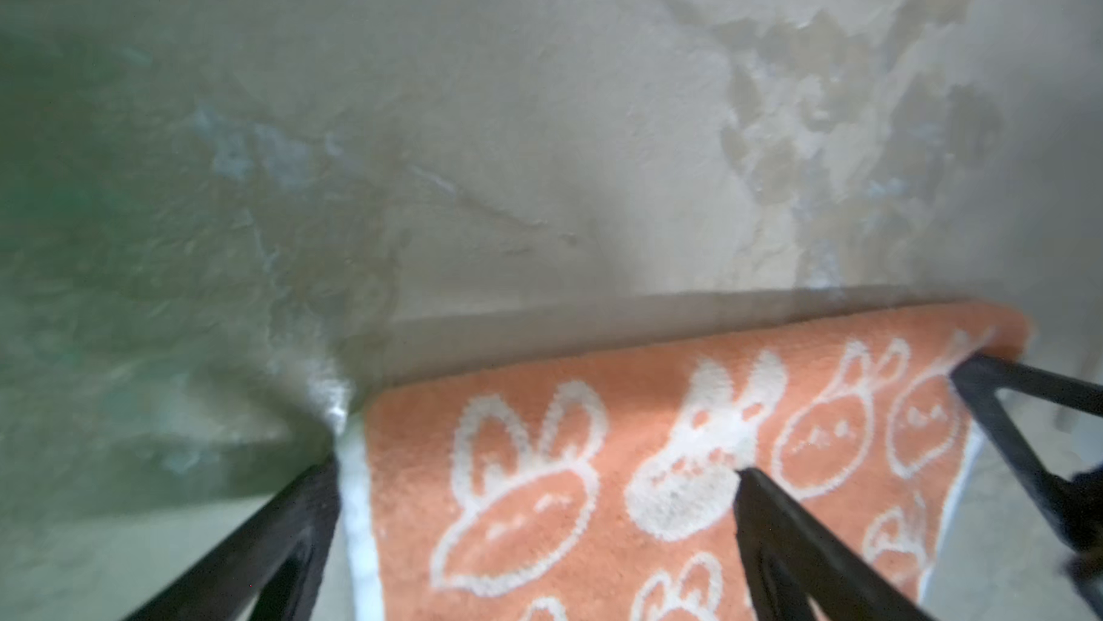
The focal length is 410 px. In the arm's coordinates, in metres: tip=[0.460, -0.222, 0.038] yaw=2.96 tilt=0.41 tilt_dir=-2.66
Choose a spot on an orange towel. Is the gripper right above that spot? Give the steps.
Orange towel: at (555, 477)
Spot straight below the gripper: (520, 465)
Offset right in the picture ≈ 0.009 m
Offset up in the picture ≈ -0.007 m
Picture right, in the arm's axes = (cos(yaw), sin(yaw)) = (cos(2.96), sin(2.96)) = (-0.984, 0.181)
Picture up, in the arm's axes = (-sin(yaw), cos(yaw)) = (-0.181, -0.984)
Move = offset right × picture right + offset up × picture up = 0.009 × (-0.984, 0.181) + (-0.007) × (-0.181, -0.984) = (-0.008, 0.009) m
Goal = tip + move = (0.460, -0.222) + (-0.008, 0.009) = (0.452, -0.213) m
Distance to move = √((-0.008)² + 0.009²) = 0.012 m
Lined up (within 0.02 m)? 0.012 < 0.02, so yes
